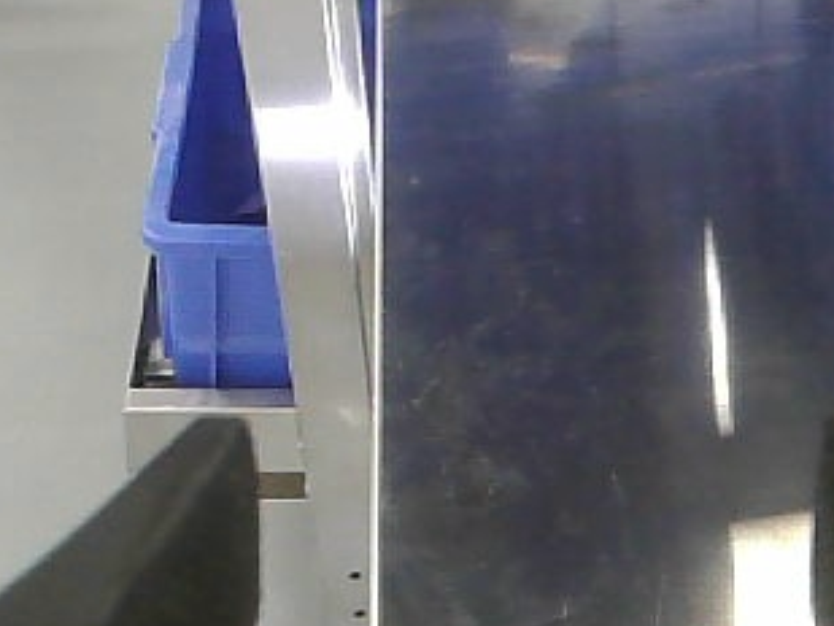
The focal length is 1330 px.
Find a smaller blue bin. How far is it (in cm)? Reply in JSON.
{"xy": [206, 228], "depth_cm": 94.4}
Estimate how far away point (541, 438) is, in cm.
39.2
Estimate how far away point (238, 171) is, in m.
1.119
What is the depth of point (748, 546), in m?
0.362
